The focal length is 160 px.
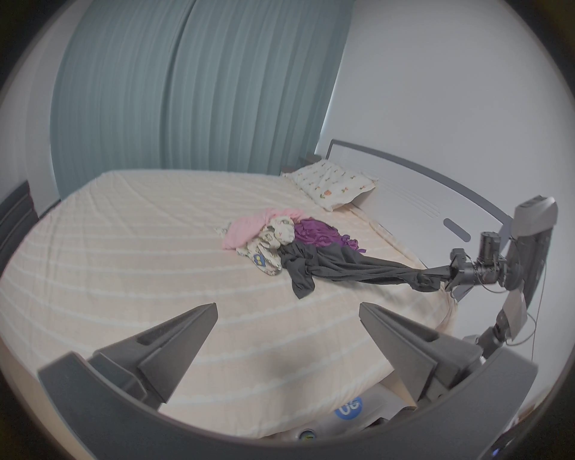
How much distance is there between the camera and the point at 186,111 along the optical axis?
41.16 inches

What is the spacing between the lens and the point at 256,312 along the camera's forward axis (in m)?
0.34

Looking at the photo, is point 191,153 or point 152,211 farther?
point 191,153

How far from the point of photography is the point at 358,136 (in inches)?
41.35

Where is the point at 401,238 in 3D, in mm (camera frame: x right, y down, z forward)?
(650, 47, 759)

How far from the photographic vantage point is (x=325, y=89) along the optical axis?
127.9cm

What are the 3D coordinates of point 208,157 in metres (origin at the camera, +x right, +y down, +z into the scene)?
(-0.778, -0.722, 1.370)

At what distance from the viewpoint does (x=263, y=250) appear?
473mm

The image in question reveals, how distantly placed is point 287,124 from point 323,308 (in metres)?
1.69

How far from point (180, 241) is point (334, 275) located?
1.643 feet

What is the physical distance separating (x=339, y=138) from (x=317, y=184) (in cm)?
61.2

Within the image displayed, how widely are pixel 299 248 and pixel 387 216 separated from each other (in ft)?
2.25

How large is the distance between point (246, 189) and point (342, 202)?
605 mm

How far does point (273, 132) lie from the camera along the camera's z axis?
142.9 centimetres

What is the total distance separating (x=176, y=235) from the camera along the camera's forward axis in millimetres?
474

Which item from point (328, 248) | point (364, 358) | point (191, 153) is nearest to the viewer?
point (364, 358)

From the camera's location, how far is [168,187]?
766mm

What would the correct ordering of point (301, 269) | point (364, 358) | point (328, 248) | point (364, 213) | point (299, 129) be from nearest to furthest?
point (364, 358), point (301, 269), point (328, 248), point (364, 213), point (299, 129)

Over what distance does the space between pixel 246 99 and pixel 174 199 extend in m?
1.19

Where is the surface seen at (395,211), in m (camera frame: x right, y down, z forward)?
(0.638, -0.106, 0.797)

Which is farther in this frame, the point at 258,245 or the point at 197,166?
the point at 197,166

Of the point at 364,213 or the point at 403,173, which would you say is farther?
the point at 364,213

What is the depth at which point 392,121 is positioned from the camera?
0.77 meters
